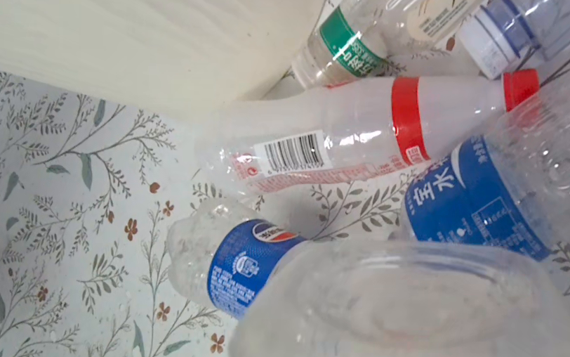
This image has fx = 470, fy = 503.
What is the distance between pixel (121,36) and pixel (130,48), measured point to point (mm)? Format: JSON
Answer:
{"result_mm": 9}
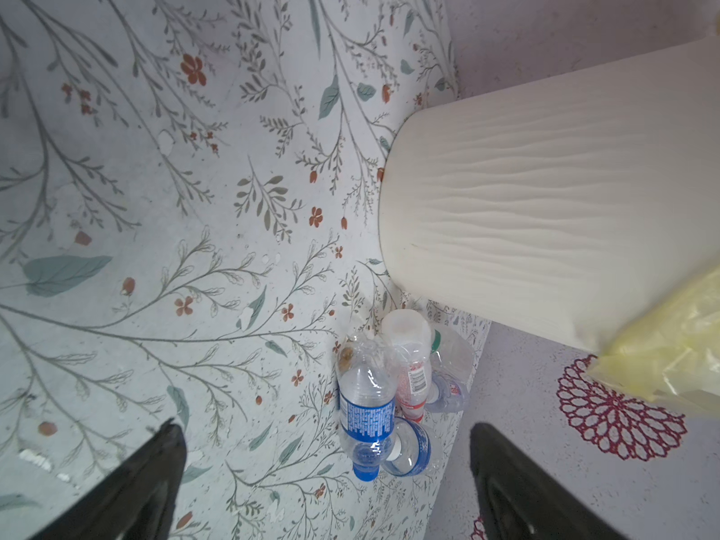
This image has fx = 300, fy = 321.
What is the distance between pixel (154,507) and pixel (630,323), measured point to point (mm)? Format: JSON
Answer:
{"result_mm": 287}
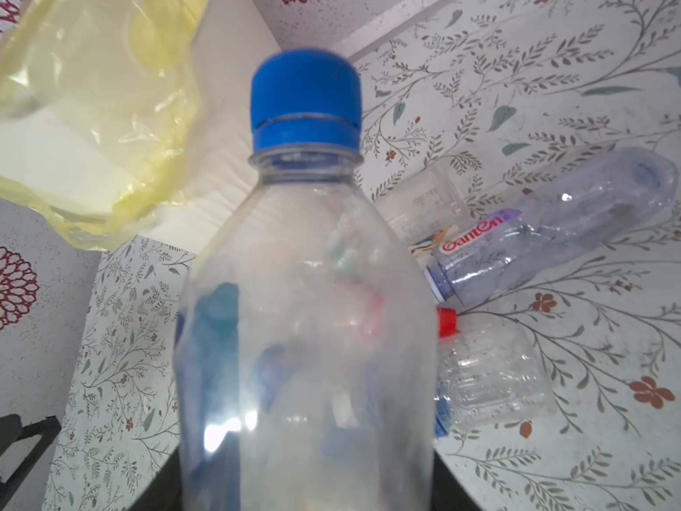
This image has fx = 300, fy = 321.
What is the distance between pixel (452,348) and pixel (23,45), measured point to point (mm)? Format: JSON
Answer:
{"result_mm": 342}
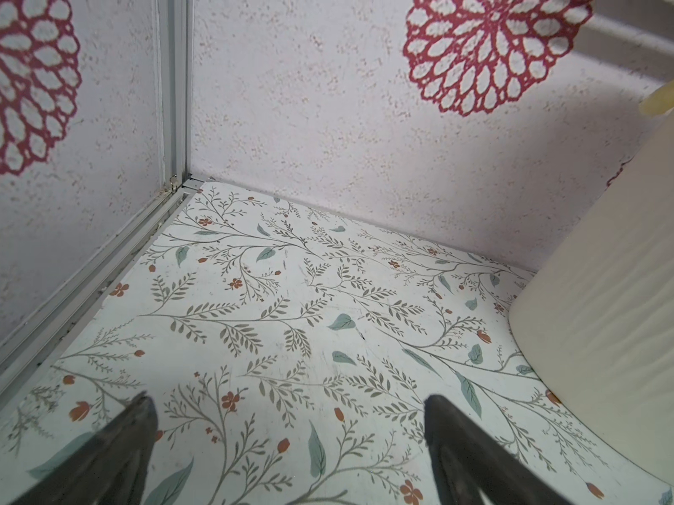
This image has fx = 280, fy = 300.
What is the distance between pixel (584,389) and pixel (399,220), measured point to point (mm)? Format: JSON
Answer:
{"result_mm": 307}
